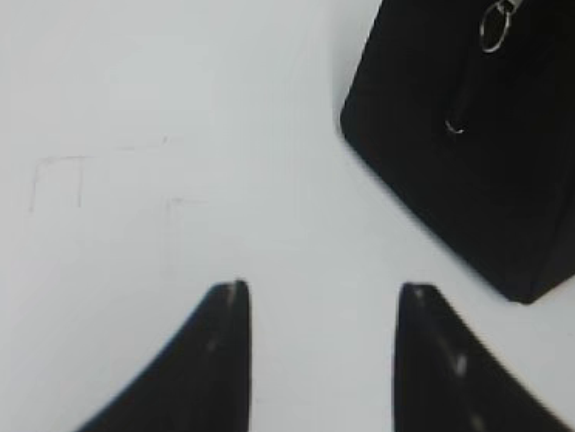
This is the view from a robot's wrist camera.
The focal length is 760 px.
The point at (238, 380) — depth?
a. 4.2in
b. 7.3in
a. 4.2in
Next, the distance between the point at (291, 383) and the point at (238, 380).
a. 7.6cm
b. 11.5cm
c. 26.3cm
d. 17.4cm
c. 26.3cm
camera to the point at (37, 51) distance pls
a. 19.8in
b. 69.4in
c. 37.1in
a. 19.8in
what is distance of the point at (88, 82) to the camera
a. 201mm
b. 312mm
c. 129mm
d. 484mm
d. 484mm
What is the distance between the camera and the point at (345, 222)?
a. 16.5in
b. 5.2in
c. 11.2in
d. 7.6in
a. 16.5in
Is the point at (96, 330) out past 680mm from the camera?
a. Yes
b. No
b. No
